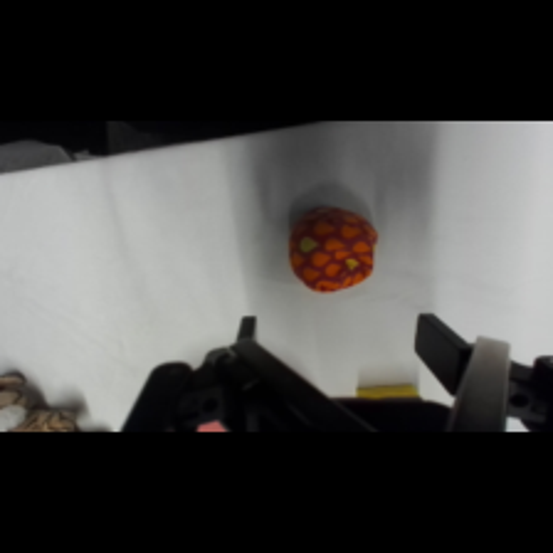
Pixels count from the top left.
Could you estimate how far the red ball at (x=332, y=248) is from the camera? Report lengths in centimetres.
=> 20.9 cm
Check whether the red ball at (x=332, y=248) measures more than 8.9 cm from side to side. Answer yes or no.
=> no
